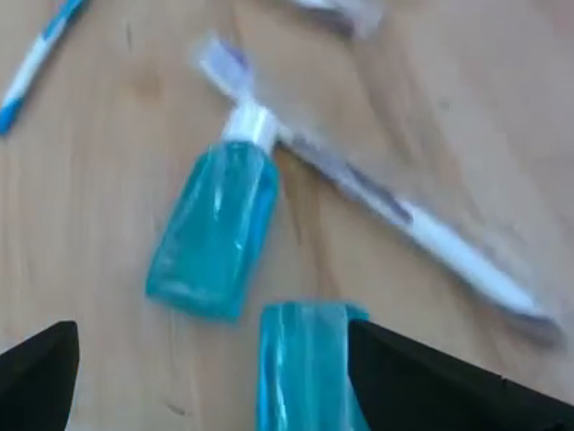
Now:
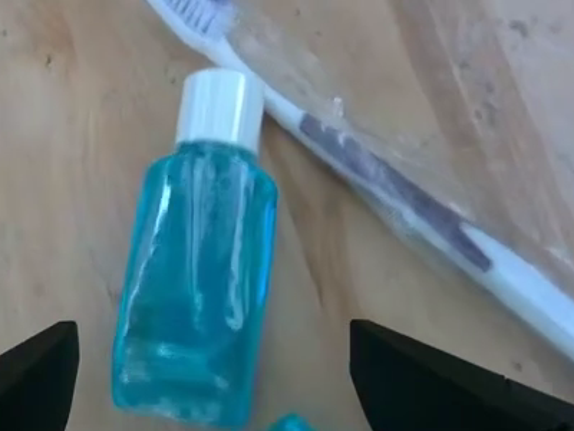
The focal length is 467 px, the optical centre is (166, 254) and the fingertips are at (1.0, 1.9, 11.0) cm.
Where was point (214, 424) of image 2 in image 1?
[215, 317]
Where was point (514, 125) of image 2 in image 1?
[438, 154]
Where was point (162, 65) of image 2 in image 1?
[211, 105]
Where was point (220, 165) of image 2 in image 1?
[242, 155]
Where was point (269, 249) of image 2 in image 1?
[268, 209]
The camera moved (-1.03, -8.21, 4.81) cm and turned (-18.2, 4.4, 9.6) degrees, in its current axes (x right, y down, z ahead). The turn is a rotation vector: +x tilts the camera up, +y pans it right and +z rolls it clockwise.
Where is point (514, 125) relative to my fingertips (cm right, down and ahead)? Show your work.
In image 1: (438, 154)
Lens distortion: small
With the camera's turn undone = (438, 154) rotated by (18.2, -4.4, -9.6) degrees = (392, -58)
Parallax in y = -58 − 125 = -183 px
Pixels from centre = -58 − 254 = -312 px
Depth = (focal length × move down − pixels from centre × move ahead) / parallax = (467 × (-8.21) − (-312) × 4.81) / (-183) = (-3834.07 − (-1500.72)) / (-183) = -2333.35 / (-183) = 12.8 cm
Right of the camera ≈ 9.7 cm
Down from the camera ≈ -3.6 cm
Offset = (right, down, depth) − fingertips = (9.7, -3.6, 12.8) − (1.0, 1.9, 11.0) = (8.7, -5.5, 1.8) cm
Between the fingers? no
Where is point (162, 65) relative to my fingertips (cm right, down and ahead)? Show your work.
In image 1: (211, 105)
Lens distortion: small
With the camera's turn undone = (211, 105) rotated by (18.2, -4.4, -9.6) degrees = (136, -86)
Parallax in y = -86 − 65 = -151 px
Pixels from centre = -86 − 254 = -340 px
Depth = (focal length × move down − pixels from centre × move ahead) / parallax = (467 × (-8.21) − (-340) × 4.81) / (-151) = (-3834.07 − (-1635.4)) / (-151) = -2198.67 / (-151) = 14.6 cm
Right of the camera = (x − centre x) × depth / focal length = (162 − 166) × 14.6 / 467 = -0.1 cm
Down from the camera = (y − centre y) × depth / focal length = (65 − 254) × 14.6 / 467 = -5.9 cm
Offset = (right, down, depth) − fingertips = (-0.1, -5.9, 14.6) − (1.0, 1.9, 11.0) = (-1.1, -7.8, 3.6) cm
Between the fingers? no
